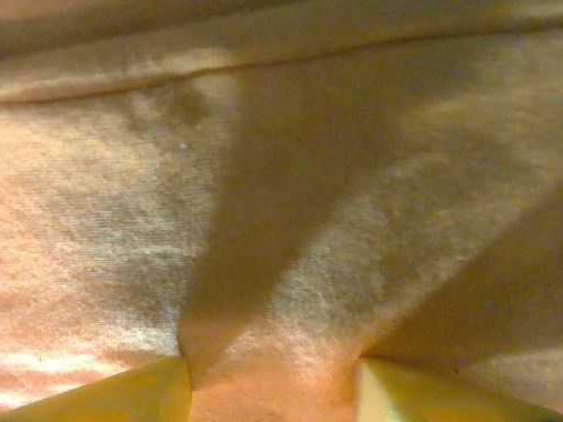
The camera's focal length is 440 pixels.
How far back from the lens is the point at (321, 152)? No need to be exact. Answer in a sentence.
The point at (321, 152) sits about 64 millimetres away.
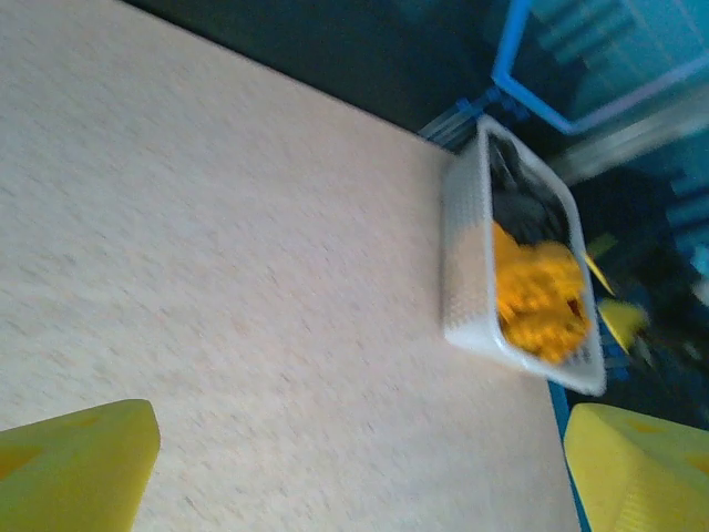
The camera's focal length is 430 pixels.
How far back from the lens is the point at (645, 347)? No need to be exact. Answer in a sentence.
The point at (645, 347) sits about 430 millimetres away.
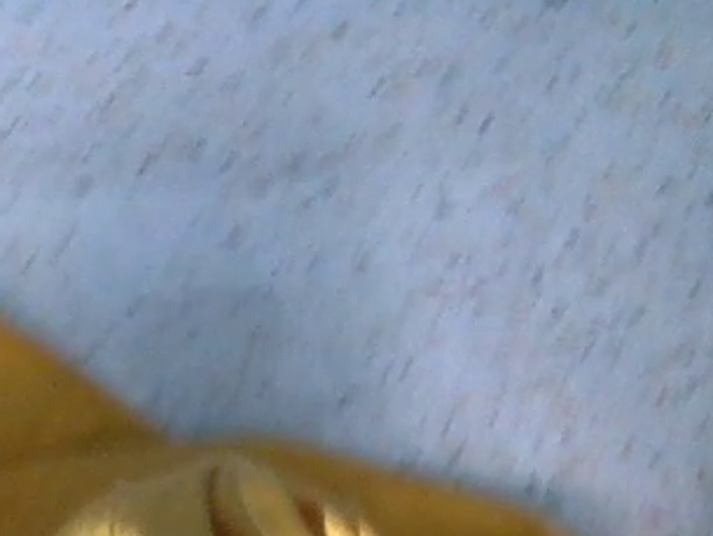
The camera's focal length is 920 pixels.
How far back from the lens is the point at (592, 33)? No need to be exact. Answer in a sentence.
The point at (592, 33) sits about 225 millimetres away.
